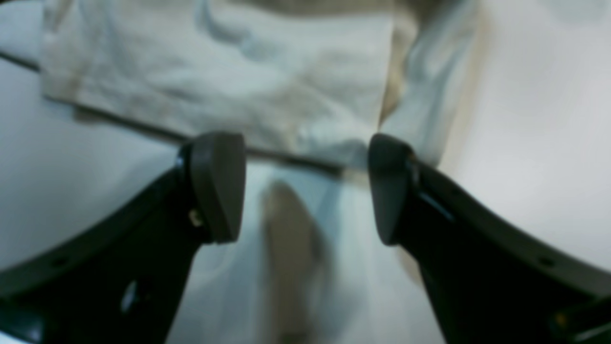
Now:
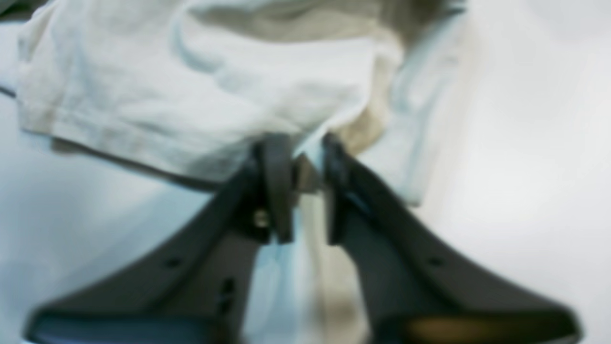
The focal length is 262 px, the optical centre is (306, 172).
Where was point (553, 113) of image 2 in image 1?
[570, 75]
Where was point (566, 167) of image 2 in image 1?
[583, 128]
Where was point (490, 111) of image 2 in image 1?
[510, 72]
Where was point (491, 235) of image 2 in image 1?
[510, 193]
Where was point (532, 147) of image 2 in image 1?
[550, 109]
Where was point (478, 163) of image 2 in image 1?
[497, 123]
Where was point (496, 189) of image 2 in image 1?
[515, 149]
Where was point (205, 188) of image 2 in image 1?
hidden
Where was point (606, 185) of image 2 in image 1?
out of view
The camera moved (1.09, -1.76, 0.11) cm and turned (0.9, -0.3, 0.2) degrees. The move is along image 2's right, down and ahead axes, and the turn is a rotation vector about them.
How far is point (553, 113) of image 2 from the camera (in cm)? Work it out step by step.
Match in image 1: (570, 75)
Lens distortion: small
Without the rotation = (570, 75) rotated by (-0.9, 0.3, -0.2) degrees = (571, 78)
Shift in y = 78 − 113 = -35 px
Pixels from centre = 78 − 172 = -94 px
Depth = (focal length × move down − pixels from centre × move ahead) ÷ shift = (262 × (-1.76) − (-94) × 0.11) ÷ (-35) = (-461.12 − (-10.34)) ÷ (-35) = -450.78 ÷ (-35) = 12.9 cm
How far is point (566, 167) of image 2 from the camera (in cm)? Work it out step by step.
Match in image 1: (583, 128)
Lens distortion: small
Without the rotation = (583, 128) rotated by (-0.9, 0.3, -0.2) degrees = (585, 131)
Shift in y = 131 − 167 = -36 px
Pixels from centre = 131 − 172 = -41 px
Depth = (focal length × move down − pixels from centre × move ahead) ÷ shift = (262 × (-1.76) − (-41) × 0.11) ÷ (-36) = (-461.12 − (-4.51)) ÷ (-36) = -456.61 ÷ (-36) = 12.7 cm
